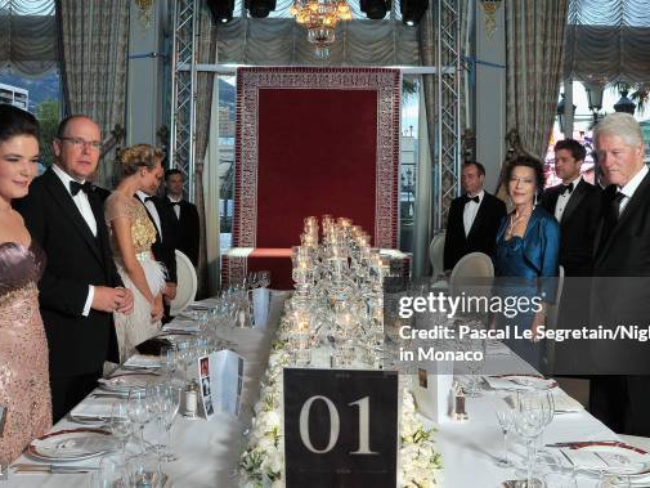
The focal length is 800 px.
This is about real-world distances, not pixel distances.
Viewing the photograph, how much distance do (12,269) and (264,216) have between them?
7046 mm

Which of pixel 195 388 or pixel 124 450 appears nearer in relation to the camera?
pixel 124 450

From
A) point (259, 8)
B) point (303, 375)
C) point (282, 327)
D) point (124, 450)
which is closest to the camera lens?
point (303, 375)

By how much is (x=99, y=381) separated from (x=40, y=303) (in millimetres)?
470

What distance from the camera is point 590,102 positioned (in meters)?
9.59

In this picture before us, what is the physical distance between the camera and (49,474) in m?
1.78

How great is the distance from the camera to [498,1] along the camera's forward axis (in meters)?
9.02

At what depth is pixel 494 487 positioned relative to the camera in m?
1.73

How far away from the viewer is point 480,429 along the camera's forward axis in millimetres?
2157

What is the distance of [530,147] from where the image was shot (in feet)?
29.6

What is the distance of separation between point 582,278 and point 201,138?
6.11 metres

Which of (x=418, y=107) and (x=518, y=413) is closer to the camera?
(x=518, y=413)

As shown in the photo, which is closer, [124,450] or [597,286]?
[124,450]

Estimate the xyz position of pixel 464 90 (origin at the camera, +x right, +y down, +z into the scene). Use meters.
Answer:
(1.61, -1.78, 9.28)

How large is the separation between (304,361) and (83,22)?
7903mm

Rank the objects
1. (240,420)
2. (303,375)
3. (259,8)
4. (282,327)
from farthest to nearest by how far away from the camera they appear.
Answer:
(259,8)
(282,327)
(240,420)
(303,375)

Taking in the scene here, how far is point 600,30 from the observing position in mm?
9339

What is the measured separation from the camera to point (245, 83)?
9.18m

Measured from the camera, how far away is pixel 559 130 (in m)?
9.64

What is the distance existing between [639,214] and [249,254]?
6000mm

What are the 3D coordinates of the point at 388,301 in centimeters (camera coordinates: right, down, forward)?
(27, 25, 348)

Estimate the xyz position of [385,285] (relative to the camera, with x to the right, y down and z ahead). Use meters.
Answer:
(0.29, 0.20, 3.81)

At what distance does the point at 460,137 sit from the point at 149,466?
7.62 metres
